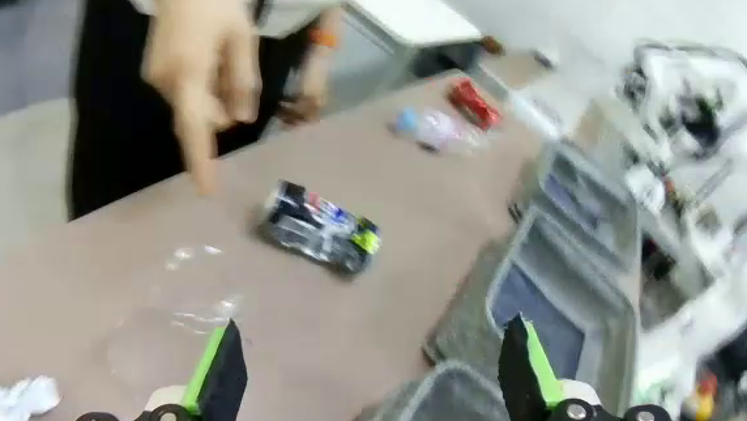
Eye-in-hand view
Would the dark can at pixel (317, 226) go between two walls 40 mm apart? no
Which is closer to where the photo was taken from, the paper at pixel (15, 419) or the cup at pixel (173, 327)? paper
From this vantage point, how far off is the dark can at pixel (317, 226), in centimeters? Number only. 43.9
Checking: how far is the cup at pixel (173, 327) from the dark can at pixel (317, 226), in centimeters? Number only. 16.3
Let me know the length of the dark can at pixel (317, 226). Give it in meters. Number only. 0.107
